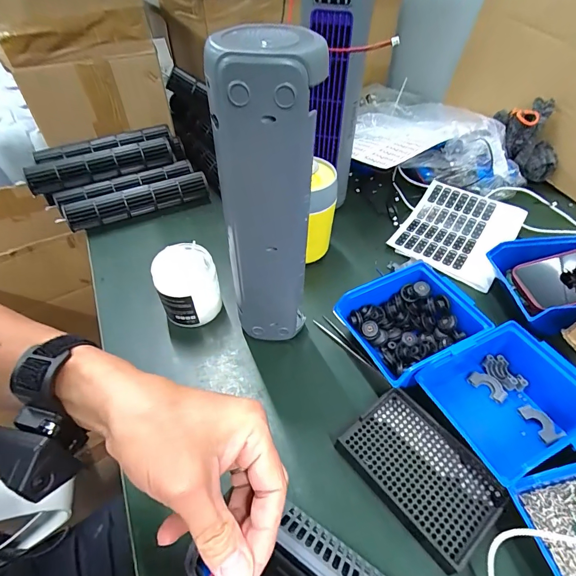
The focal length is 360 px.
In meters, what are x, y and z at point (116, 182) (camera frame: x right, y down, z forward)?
(-0.301, -0.185, 0.636)

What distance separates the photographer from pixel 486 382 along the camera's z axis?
407mm

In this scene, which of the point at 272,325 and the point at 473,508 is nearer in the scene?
the point at 473,508

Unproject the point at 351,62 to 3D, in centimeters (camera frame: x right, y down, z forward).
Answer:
(8.0, -28.4, 45.8)

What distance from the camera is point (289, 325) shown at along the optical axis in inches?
17.13

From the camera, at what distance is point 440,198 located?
634 mm

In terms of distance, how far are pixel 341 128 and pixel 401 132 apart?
0.20 m

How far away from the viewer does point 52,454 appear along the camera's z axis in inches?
8.65

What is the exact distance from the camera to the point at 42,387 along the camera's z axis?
0.23 meters

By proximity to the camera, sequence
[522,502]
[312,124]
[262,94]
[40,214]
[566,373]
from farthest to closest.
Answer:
[40,214], [566,373], [522,502], [312,124], [262,94]

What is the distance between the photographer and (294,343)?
45.9 centimetres

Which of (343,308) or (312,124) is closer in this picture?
(312,124)

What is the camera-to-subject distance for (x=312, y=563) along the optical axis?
0.24 meters

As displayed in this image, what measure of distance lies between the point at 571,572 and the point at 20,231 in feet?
4.66

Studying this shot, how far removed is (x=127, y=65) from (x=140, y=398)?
0.62 meters

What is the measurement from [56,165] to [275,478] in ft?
1.99

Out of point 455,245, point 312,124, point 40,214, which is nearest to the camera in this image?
point 312,124

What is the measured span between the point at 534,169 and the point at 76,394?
0.79m

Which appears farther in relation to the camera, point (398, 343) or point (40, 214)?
point (40, 214)

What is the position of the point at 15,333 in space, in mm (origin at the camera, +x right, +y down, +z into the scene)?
(-201, 33, 268)

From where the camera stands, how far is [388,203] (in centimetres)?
64.8

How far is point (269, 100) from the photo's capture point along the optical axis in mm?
246

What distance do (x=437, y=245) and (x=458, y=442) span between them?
311 mm
